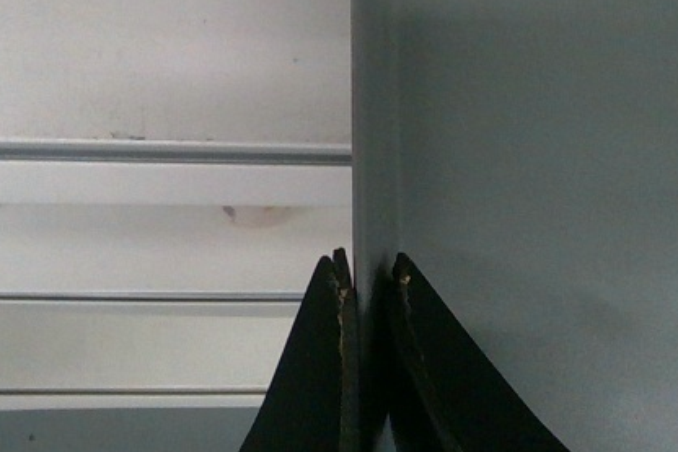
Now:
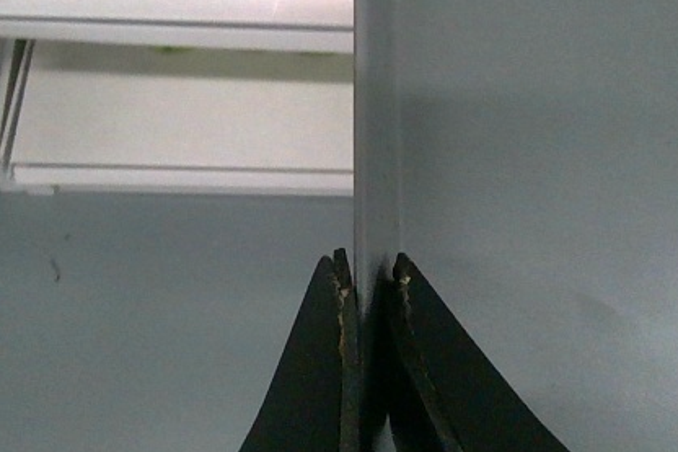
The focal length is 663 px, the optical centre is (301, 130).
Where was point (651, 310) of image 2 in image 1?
moved
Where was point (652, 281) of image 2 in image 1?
moved
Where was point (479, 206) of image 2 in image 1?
moved
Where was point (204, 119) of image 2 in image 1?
[185, 331]
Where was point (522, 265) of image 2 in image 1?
moved
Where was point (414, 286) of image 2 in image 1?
on the gripper
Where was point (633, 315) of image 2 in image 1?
moved
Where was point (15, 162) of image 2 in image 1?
out of view
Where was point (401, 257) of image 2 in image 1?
on the gripper
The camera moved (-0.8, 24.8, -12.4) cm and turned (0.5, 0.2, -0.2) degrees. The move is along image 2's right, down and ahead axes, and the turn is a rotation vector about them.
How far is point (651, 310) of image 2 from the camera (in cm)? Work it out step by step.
Same point in image 1: it moved, so can't triangulate
Depth: about 10.6 cm
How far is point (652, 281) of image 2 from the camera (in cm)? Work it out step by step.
Same point in image 1: it moved, so can't triangulate
Depth: about 10.8 cm
